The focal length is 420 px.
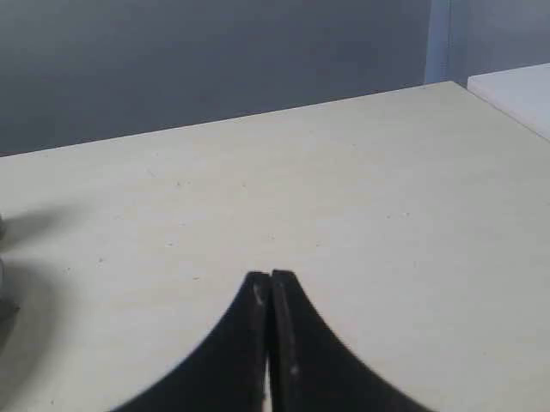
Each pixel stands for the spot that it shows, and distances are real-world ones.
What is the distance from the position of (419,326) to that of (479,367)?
4.6cm

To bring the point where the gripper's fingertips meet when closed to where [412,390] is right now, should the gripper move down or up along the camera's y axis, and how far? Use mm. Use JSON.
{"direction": "down", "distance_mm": 98}

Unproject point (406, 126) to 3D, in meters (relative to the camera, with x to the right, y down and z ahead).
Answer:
(0.178, -0.083, 0.568)

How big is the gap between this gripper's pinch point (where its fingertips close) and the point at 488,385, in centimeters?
22.2

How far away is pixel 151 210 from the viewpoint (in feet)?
1.587

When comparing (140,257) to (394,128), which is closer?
(140,257)

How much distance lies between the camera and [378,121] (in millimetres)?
591

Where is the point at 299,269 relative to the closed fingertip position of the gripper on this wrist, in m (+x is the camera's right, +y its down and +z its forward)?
(0.023, 0.040, 0.255)

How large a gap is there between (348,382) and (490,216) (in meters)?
0.384

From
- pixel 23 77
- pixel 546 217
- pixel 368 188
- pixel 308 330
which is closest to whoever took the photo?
pixel 308 330

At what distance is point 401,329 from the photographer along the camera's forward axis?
0.312 metres

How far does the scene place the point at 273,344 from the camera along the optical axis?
9.5 cm

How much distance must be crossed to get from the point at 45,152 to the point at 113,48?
212 mm

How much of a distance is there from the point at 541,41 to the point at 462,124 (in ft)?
0.840

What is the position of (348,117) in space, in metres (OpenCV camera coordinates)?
(0.108, -0.104, 0.616)

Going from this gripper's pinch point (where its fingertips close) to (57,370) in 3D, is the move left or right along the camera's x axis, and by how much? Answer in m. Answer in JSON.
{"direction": "left", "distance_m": 0.163}

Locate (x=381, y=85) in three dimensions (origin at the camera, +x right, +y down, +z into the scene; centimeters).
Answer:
(20.9, -20.0, 82.3)

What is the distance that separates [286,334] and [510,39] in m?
0.771

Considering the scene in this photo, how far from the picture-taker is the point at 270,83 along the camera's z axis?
0.794 meters

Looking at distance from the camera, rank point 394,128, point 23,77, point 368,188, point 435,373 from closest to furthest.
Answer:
point 435,373
point 368,188
point 394,128
point 23,77

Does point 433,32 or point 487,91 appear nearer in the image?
point 487,91

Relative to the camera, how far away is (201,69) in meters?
0.764

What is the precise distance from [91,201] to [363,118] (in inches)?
14.95

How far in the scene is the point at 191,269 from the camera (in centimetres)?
39.5

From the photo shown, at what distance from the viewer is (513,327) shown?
30.1 centimetres

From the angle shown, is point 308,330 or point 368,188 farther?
point 368,188

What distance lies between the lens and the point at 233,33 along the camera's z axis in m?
0.740
